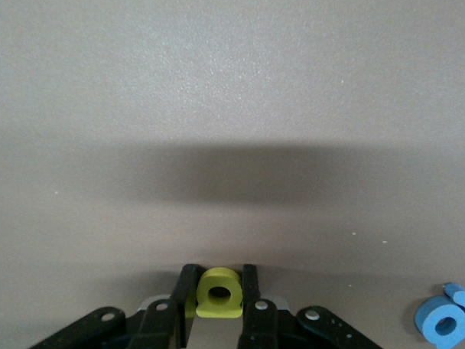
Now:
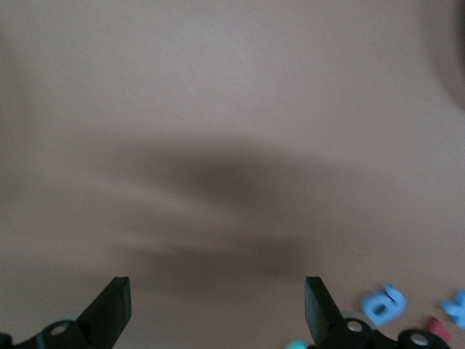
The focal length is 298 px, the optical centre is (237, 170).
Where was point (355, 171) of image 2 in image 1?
[353, 125]
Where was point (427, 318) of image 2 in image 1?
out of view
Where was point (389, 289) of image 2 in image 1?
[456, 294]
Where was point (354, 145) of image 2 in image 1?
[341, 85]
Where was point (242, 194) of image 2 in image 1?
[195, 195]
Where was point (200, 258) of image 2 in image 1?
[162, 296]
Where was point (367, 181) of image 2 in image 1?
[376, 135]
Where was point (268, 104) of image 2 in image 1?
[196, 57]
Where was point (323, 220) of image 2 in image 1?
[324, 207]
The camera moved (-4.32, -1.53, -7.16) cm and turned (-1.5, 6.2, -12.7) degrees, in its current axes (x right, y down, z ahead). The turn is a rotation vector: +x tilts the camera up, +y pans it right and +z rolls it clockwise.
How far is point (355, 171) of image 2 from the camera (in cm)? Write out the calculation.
Match in image 1: (353, 125)
Lens distortion: small
Without the rotation = (353, 125) rotated by (1.5, -6.2, 12.7) degrees = (325, 141)
Disparity in x = 325 - 355 = -30 px
Pixels from centre = 325 - 237 = 88 px
Depth = (focal length · move right - pixels from centre · move ahead) / disparity = (298 · (-4.32) - 88 · (-7.16)) / (-30) = (-1287.36 - (-630.08)) / (-30) = -657.28 / (-30) = 21.9 cm
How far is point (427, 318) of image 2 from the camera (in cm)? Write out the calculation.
Match in image 1: out of view, so can't triangulate
Depth by eye ≈ 24.9 cm
